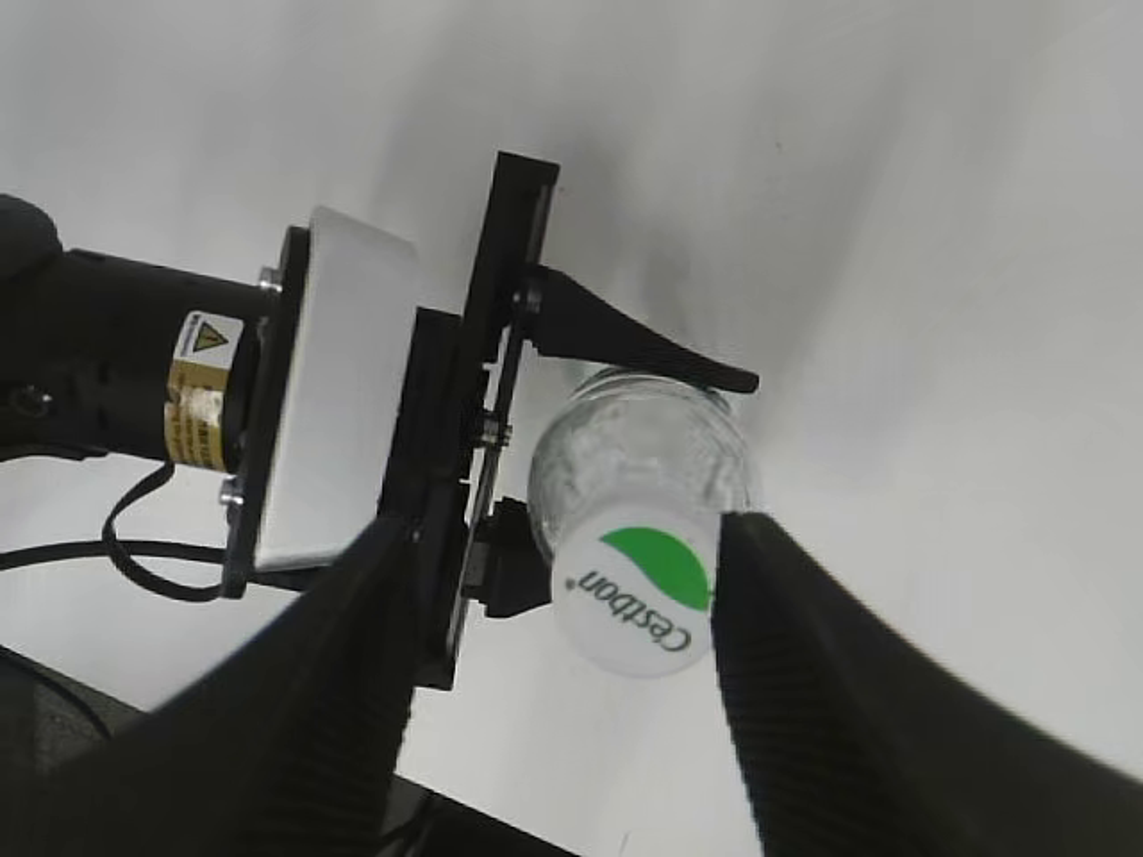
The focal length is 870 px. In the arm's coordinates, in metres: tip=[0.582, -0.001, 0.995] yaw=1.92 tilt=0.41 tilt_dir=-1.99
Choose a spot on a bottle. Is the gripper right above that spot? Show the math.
Bottle: at (640, 463)
Going straight down, the gripper lands at: (627, 509)
Gap right in the image ~ -0.010 m
Gap up in the image ~ -0.004 m
Image right, in the arm's axes = (cos(yaw), sin(yaw)) = (cos(1.92), sin(1.92)) = (-0.342, 0.940)
Image up, in the arm's axes = (-sin(yaw), cos(yaw)) = (-0.940, -0.342)
Move = gap right * image right + gap up * image up = -0.010 * (-0.342, 0.940) + (-0.004) * (-0.940, -0.342) = (0.007, -0.008) m
Target = tip + move = (0.582, -0.001) + (0.007, -0.008) = (0.589, -0.009) m
Length of the move = sqrt(0.007**2 + (-0.008)**2) = 0.011 m
Lined up (within 0.02 m)? 0.011 < 0.02, so yes
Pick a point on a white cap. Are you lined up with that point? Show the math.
White cap: at (633, 570)
Going straight down, the gripper lands at: (627, 509)
Gap right in the image ~ 0.002 m
Gap up in the image ~ -0.010 m
Image right, in the arm's axes = (cos(yaw), sin(yaw)) = (cos(1.92), sin(1.92)) = (-0.342, 0.940)
Image up, in the arm's axes = (-sin(yaw), cos(yaw)) = (-0.940, -0.342)
Move = gap right * image right + gap up * image up = 0.002 * (-0.342, 0.940) + (-0.010) * (-0.940, -0.342) = (0.009, 0.005) m
Target = tip + move = (0.582, -0.001) + (0.009, 0.005) = (0.591, 0.004) m
Length of the move = sqrt(0.009**2 + 0.005**2) = 0.010 m
Lined up (within 0.02 m)? 0.010 < 0.02, so yes
